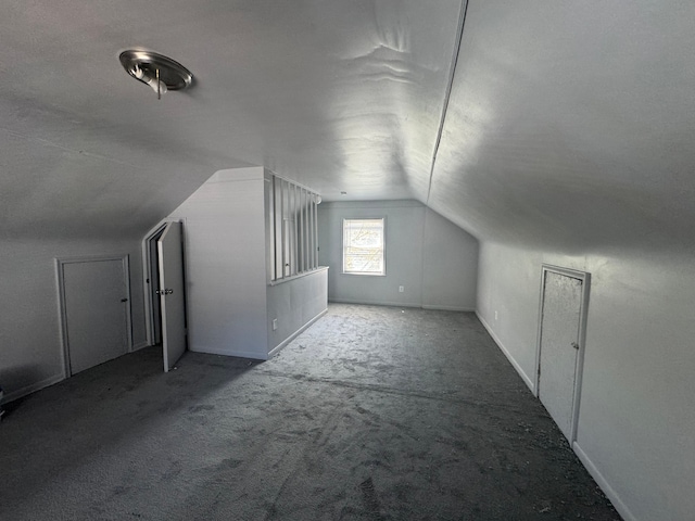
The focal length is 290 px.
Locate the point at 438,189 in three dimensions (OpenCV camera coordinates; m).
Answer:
(1.03, -0.81, 3.31)

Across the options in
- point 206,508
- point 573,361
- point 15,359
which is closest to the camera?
point 206,508

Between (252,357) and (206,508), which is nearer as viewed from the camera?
(206,508)

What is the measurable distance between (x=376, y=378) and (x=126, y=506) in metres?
2.09

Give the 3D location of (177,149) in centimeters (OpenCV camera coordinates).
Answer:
(-146, -96, 251)

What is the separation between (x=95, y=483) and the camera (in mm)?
1730

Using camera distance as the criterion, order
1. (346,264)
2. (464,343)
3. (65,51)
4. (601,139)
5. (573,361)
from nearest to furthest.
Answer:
(601,139), (65,51), (573,361), (464,343), (346,264)

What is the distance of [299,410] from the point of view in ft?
8.09

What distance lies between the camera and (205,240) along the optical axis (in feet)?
11.5

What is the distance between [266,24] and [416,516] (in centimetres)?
234

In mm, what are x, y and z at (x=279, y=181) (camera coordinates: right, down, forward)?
(-870, -1009, 3744)

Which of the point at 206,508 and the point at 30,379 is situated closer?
the point at 206,508

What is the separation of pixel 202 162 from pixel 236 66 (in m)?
1.98

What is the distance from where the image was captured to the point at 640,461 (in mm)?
1439

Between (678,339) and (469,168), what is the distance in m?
1.33

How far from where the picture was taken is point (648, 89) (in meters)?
0.63

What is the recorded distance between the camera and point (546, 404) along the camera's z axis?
247 cm

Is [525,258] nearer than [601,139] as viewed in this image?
No

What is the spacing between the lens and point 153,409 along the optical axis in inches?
97.2

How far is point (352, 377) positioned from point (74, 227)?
3179 mm

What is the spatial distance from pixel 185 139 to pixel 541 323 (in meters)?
3.40

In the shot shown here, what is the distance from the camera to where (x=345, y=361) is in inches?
134

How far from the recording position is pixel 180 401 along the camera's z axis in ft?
8.51
